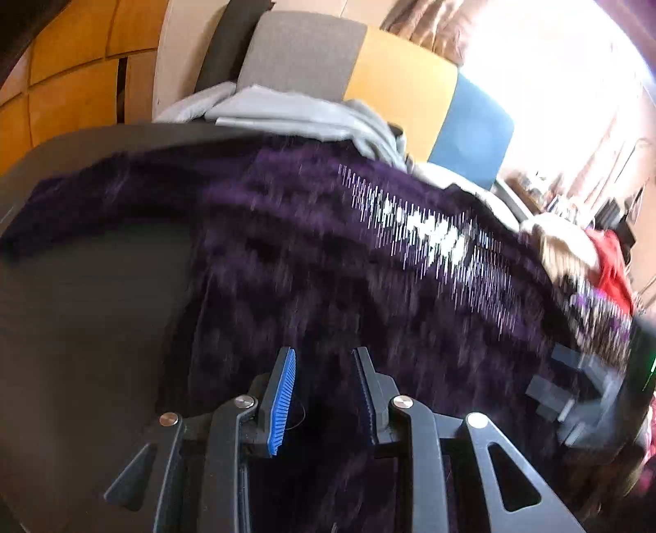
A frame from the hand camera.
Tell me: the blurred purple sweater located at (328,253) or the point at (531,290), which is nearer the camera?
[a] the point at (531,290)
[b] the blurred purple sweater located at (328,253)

[b] the blurred purple sweater located at (328,253)

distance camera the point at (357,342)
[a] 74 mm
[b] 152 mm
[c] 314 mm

[b] 152 mm

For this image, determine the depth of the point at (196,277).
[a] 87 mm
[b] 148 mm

[b] 148 mm

